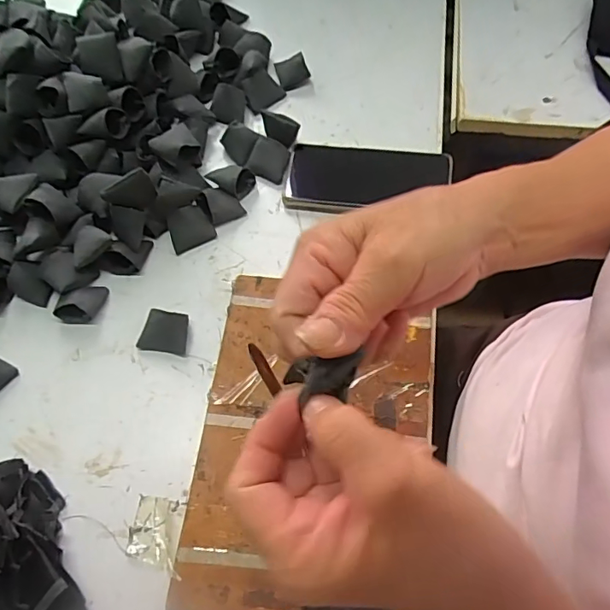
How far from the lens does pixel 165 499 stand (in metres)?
0.385

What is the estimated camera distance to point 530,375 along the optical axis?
34.6 cm

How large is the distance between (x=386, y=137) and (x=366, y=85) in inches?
3.17

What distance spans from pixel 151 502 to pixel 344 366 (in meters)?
0.267

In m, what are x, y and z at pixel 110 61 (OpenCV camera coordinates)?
(-0.190, -0.236, 0.514)

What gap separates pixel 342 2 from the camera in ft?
2.060

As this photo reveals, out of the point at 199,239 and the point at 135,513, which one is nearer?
the point at 135,513

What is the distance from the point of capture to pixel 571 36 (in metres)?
0.587

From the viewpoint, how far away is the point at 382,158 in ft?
1.714

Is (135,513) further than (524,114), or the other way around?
(524,114)

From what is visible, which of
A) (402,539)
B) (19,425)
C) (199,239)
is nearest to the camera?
(402,539)

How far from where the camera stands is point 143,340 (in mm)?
442

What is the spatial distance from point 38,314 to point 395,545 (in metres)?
0.424

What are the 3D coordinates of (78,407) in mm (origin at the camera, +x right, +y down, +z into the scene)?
(-193, 89, 427)

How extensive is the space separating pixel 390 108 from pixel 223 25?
0.722 ft

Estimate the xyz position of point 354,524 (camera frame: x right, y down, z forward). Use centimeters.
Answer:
(1.7, 7.3, 16.1)

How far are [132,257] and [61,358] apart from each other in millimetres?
110

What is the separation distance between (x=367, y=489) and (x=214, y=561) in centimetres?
24.9

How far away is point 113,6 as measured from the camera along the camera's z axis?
2.087 ft

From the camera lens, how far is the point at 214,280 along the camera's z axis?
47.3 centimetres

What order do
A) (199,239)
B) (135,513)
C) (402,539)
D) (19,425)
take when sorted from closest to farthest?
(402,539), (135,513), (19,425), (199,239)

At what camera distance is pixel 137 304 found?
1.523 feet

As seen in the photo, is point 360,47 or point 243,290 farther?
point 360,47
